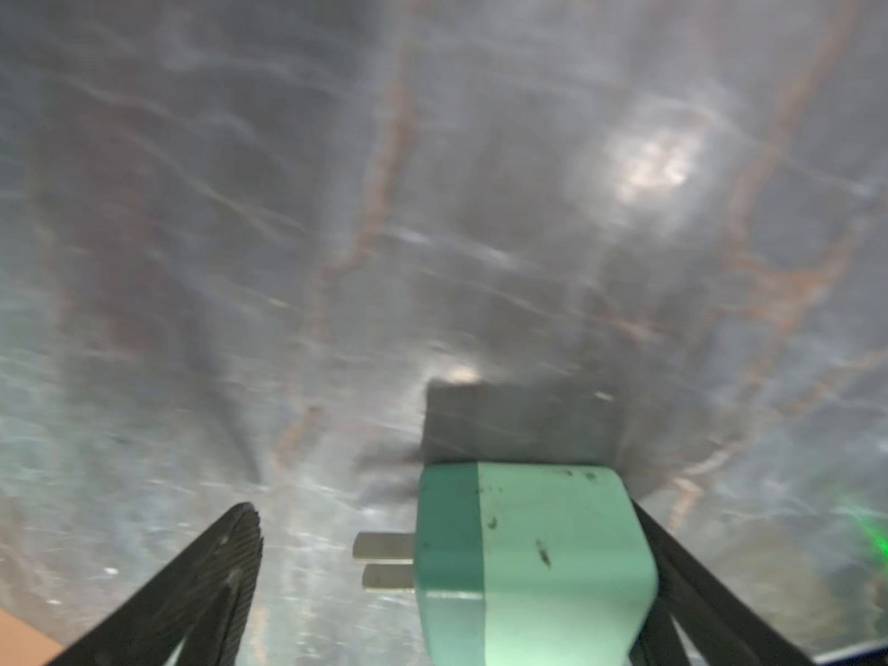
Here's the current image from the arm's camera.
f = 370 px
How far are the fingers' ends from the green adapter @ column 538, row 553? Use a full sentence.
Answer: The green adapter @ column 538, row 553 sits 31 millimeters from the gripper's fingertips.
